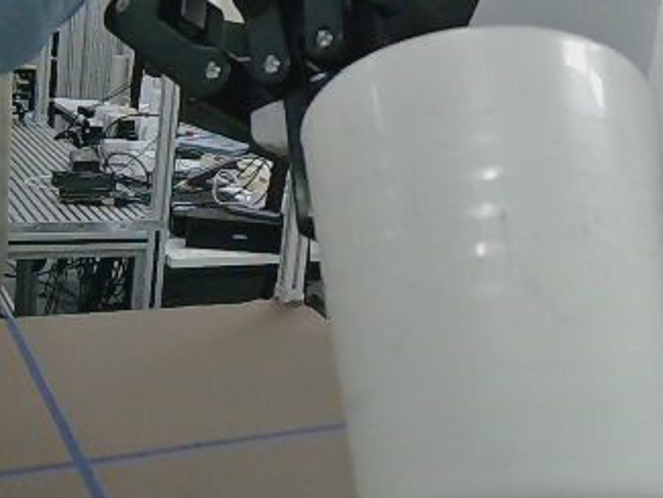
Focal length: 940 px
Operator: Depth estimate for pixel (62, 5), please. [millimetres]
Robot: It's about 314 mm away.
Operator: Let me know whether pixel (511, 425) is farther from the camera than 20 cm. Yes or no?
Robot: No.
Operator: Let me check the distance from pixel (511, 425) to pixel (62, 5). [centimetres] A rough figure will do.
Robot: approx 22 cm
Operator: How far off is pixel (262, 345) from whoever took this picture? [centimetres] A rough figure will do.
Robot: 123 cm from the camera.
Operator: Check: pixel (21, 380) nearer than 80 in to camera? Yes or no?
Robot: Yes.
